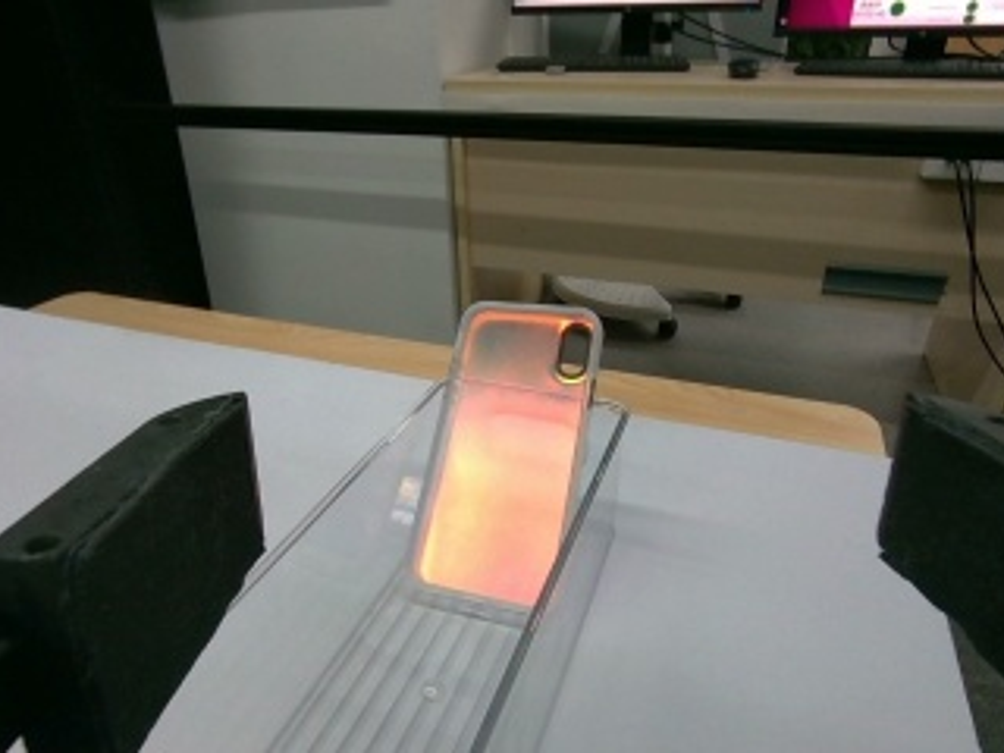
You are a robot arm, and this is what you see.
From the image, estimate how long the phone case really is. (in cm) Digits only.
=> 14.4
